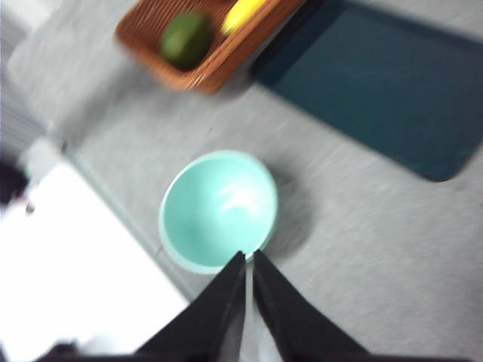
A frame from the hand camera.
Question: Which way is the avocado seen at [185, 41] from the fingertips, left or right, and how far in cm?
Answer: left by 8.2 cm

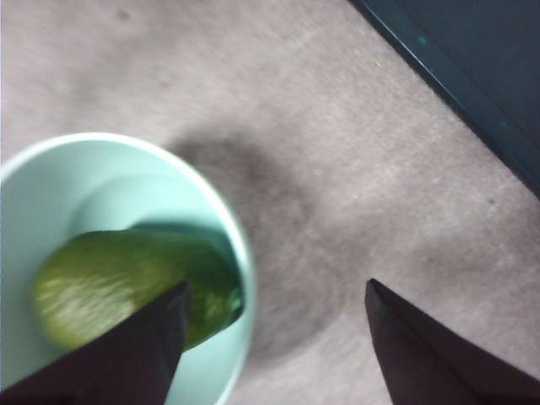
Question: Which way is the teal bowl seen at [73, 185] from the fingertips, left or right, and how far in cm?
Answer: left by 8.8 cm

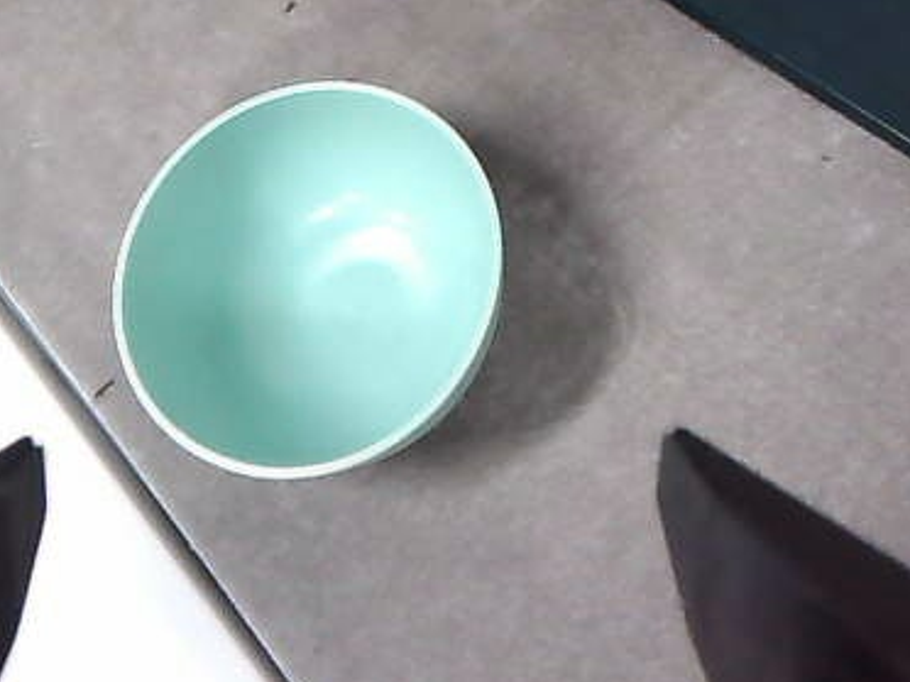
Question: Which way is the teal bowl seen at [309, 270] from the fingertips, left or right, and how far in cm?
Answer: left by 1.5 cm

